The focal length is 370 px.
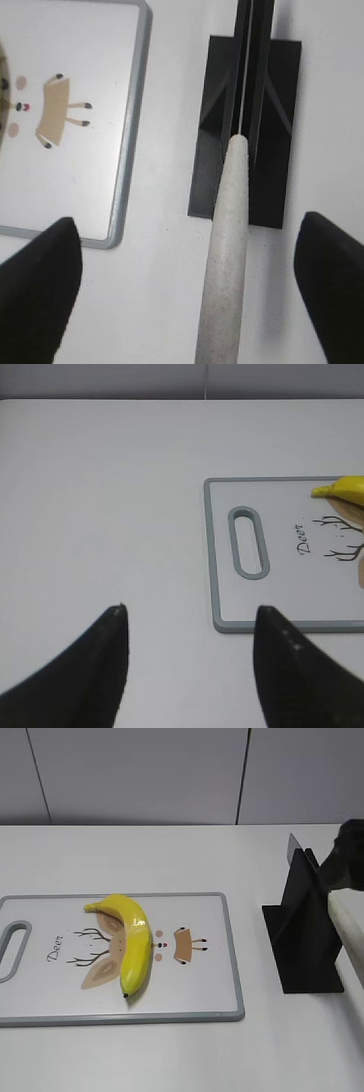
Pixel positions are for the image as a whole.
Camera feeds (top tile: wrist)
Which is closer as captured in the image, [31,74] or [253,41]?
[253,41]

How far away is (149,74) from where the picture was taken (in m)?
0.329

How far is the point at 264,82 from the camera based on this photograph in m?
0.193

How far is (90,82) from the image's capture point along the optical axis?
329 mm

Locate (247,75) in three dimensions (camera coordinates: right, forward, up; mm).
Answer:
(34, 188, 54)

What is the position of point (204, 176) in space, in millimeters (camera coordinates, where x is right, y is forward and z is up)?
(19, 312, 5)

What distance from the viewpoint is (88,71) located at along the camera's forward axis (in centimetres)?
33.0

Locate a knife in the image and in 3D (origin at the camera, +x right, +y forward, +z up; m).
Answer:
(225, 251), at (0.020, 0.168, -0.031)

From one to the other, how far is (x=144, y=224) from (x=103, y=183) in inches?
1.98

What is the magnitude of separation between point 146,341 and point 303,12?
30.5cm

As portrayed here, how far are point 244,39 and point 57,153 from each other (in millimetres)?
205

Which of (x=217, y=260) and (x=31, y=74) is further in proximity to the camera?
(x=31, y=74)

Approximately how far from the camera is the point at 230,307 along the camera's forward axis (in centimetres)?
16.6

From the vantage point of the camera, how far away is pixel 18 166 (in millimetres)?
335

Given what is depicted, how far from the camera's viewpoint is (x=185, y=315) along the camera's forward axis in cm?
31.0

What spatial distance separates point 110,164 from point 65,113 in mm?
62

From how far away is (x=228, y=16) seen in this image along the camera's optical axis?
321 millimetres

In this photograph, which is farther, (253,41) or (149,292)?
(149,292)
